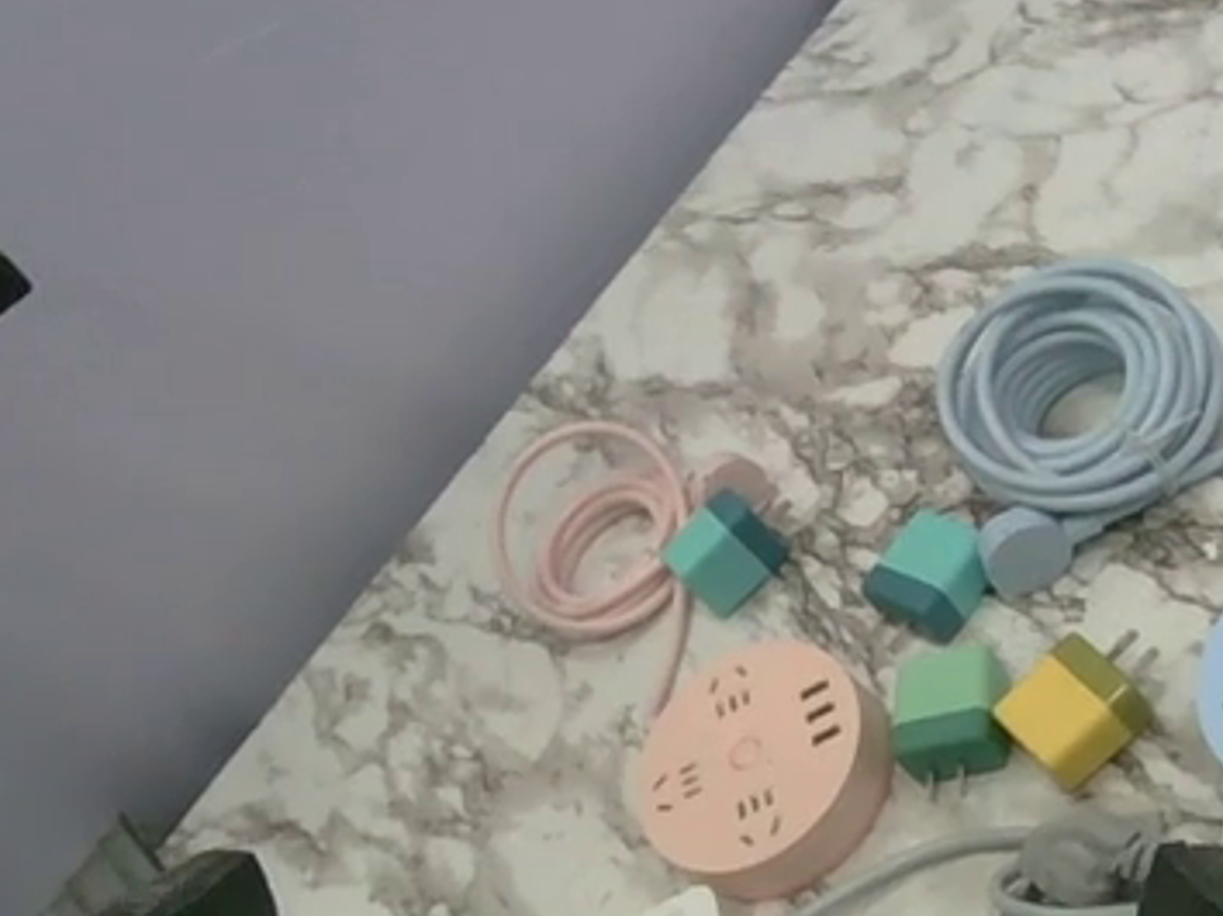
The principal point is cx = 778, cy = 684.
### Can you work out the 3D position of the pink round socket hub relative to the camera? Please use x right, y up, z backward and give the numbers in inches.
-0.3, -1.5, -24.0

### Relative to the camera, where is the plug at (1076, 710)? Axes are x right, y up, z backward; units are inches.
4.3, -0.4, -21.7

